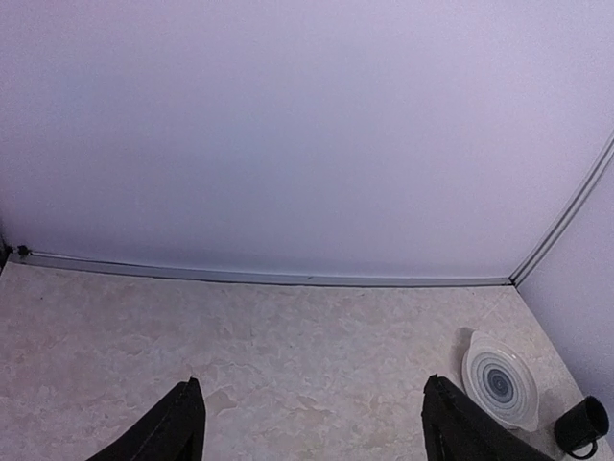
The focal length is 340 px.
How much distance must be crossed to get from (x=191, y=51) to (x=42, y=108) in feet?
0.653

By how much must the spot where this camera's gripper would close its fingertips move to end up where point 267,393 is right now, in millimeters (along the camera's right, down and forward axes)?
(-52, 152, 295)

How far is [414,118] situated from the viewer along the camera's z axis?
448mm

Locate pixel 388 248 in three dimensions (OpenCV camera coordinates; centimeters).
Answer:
(14.8, 3.2, 61.9)

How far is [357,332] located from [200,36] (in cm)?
46.4

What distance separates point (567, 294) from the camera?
70.4 cm

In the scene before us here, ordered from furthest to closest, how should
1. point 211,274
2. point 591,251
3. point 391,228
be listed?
1. point 591,251
2. point 391,228
3. point 211,274

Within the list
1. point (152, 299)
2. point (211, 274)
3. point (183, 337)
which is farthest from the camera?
point (211, 274)

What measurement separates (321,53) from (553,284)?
839 millimetres

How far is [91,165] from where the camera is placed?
372 mm

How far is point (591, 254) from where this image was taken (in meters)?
0.650

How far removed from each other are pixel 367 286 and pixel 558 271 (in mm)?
580

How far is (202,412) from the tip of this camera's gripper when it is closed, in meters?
0.036

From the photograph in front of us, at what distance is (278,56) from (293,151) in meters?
0.129

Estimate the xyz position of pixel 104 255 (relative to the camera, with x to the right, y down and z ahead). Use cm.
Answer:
(-32.1, 3.9, 46.8)

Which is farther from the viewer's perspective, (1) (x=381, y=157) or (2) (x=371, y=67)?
(1) (x=381, y=157)

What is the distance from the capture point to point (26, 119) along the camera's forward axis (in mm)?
301

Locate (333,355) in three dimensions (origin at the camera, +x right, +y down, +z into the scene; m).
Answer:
(0.036, 0.180, 0.468)

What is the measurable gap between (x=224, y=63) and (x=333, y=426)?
0.452 meters

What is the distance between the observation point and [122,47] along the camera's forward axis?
0.964 feet

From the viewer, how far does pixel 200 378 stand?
0.374 m

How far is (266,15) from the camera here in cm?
31.6

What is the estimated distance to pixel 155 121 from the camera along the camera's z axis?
1.191ft

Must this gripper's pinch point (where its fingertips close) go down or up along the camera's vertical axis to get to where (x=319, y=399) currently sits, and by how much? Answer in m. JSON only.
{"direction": "down", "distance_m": 0.168}

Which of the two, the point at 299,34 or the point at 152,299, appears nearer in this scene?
the point at 299,34

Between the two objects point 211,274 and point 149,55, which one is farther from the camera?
point 211,274

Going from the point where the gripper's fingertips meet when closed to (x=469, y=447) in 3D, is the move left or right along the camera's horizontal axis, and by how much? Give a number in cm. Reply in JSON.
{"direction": "right", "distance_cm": 3.5}
